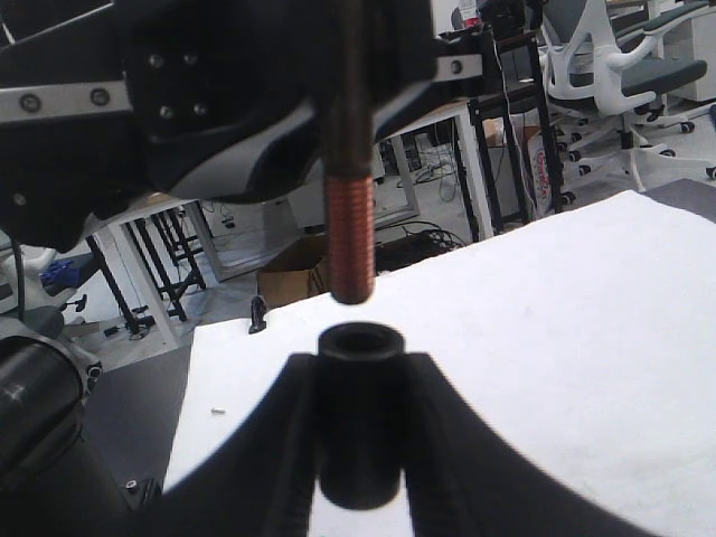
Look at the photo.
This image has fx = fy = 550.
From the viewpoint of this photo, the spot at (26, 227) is 15.6 cm away.
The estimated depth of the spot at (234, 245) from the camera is 311.9 cm.
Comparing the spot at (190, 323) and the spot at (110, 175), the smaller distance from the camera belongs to the spot at (110, 175).
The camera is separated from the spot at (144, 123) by 13.3 cm.
